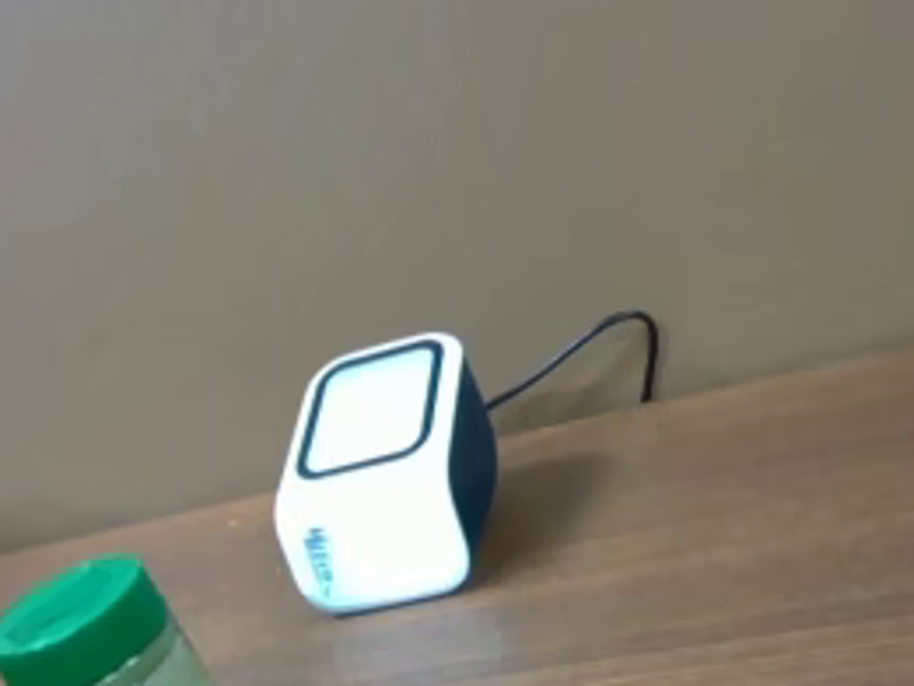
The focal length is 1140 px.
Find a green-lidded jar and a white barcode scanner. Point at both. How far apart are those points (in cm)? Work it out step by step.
Green-lidded jar: pixel (96, 656), depth ~ 42.7 cm
White barcode scanner: pixel (390, 456), depth ~ 52.3 cm
Offset across the image ~ 11.9 cm
Depth offset = 52.3 - 42.7 = 9.6 cm
Distance = sqrt(offset across the image**2 + depth offset**2) = sqrt(11.9**2 + 9.6**2) = 15.3 cm
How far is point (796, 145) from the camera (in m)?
0.578
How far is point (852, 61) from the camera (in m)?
0.554
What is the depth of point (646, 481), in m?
0.566
